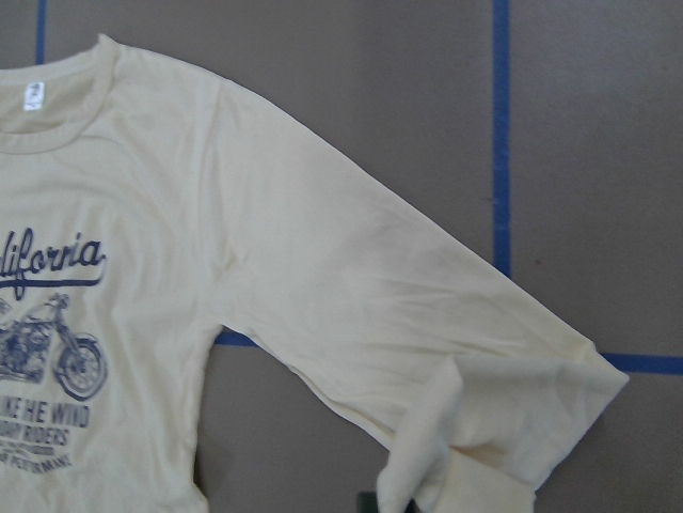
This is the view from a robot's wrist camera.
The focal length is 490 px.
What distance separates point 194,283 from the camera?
The depth is 37.4 centimeters.
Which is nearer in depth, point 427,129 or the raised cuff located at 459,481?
That's the raised cuff located at 459,481.
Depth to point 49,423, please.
That's 41.2 centimeters.
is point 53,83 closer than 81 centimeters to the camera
yes
